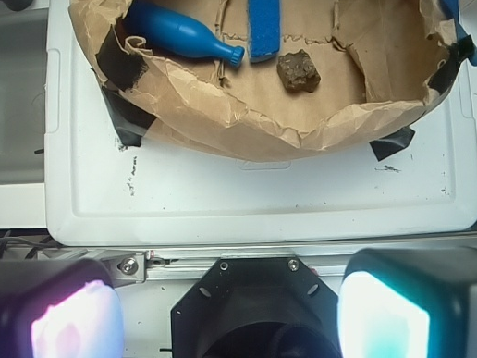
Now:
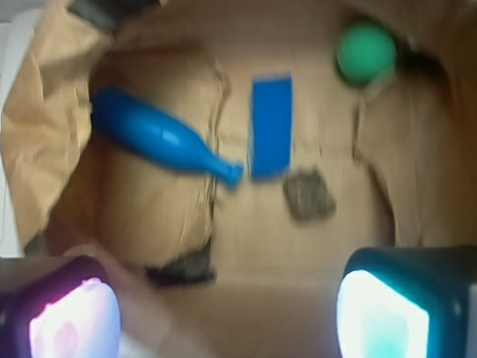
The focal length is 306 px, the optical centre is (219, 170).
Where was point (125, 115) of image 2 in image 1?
[151, 16]
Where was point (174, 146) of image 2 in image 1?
[189, 35]
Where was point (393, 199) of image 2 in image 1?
[367, 75]
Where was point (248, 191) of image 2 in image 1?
[249, 72]
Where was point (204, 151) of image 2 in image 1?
[212, 38]
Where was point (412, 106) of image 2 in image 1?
[379, 3]
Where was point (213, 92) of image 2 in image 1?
[217, 0]
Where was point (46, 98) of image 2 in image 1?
out of view
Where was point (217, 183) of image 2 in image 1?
[225, 68]
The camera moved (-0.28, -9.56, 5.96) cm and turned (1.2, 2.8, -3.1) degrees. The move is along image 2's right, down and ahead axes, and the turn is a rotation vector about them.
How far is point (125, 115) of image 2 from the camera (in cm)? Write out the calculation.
Match in image 1: (151, 16)
Lens distortion: small
Without the rotation = (151, 16) rotated by (-1.2, -2.8, 3.1) degrees = (144, 18)
Shift in y = 18 - 115 = -97 px
Pixels from centre = 18 - 170 = -152 px
Depth = (focal length * move down - pixels from centre * move ahead) / shift = (306 * (-9.56) - (-152) * 5.96) / (-97) = (-2925.36 - (-905.92)) / (-97) = -2019.44 / (-97) = 20.8 cm
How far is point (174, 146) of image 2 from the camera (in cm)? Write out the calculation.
Match in image 1: (189, 35)
Lens distortion: small
Without the rotation = (189, 35) rotated by (-1.2, -2.8, 3.1) degrees = (181, 40)
Shift in y = 40 - 146 = -106 px
Pixels from centre = 40 - 170 = -130 px
Depth = (focal length * move down - pixels from centre * move ahead) / shift = (306 * (-9.56) - (-130) * 5.96) / (-106) = (-2925.36 - (-774.8)) / (-106) = -2150.56 / (-106) = 20.3 cm
